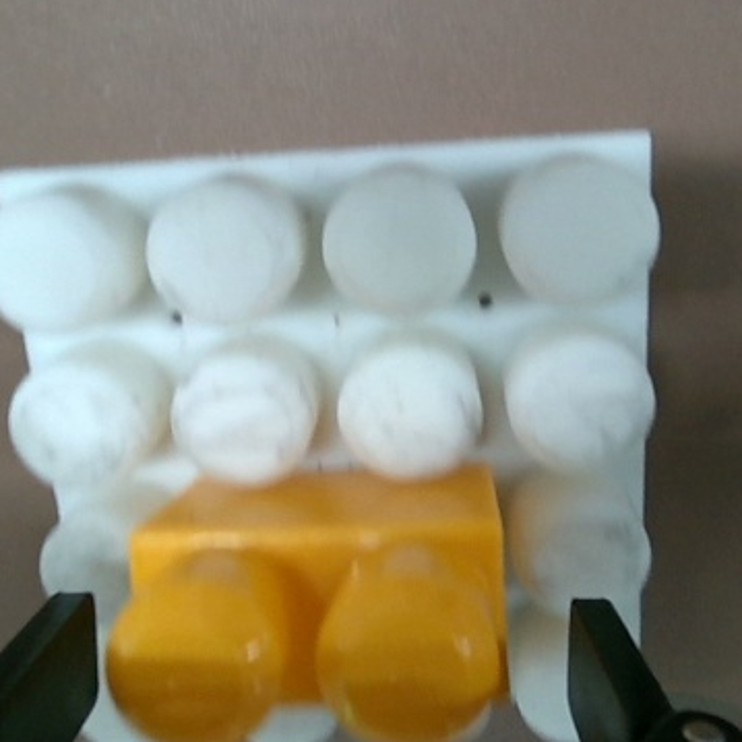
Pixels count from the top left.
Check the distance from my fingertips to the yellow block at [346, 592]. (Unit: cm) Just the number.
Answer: 4.2
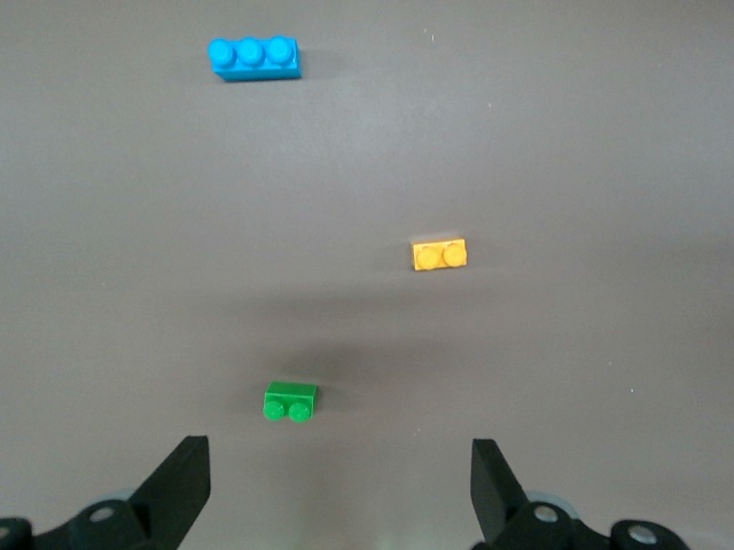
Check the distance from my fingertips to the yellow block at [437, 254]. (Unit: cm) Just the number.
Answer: 39.1
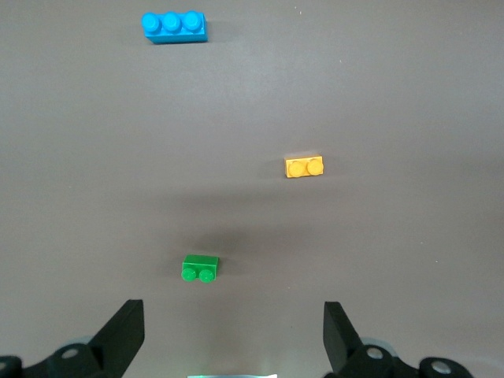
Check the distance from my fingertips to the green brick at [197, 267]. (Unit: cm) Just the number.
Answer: 42.2
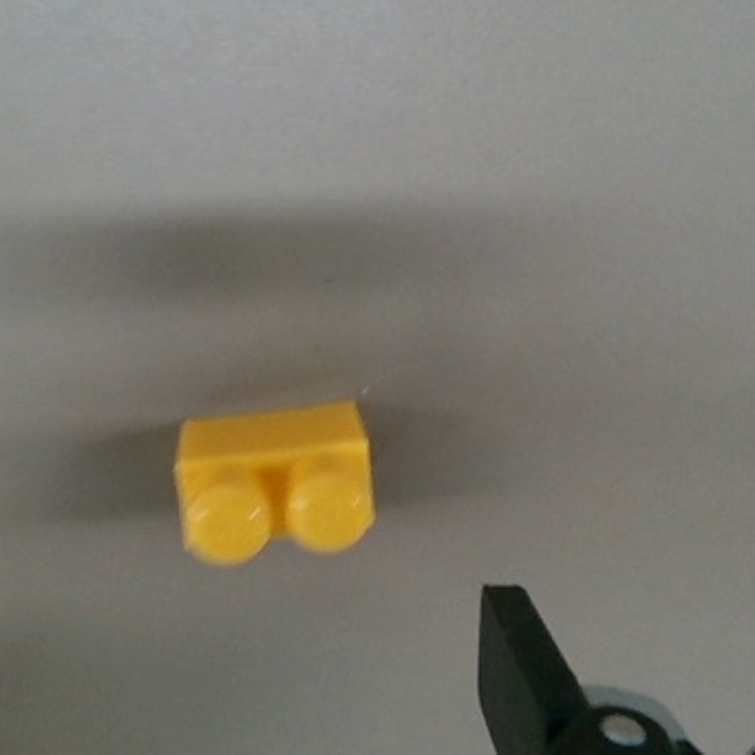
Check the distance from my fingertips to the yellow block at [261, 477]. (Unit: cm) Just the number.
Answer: 11.4
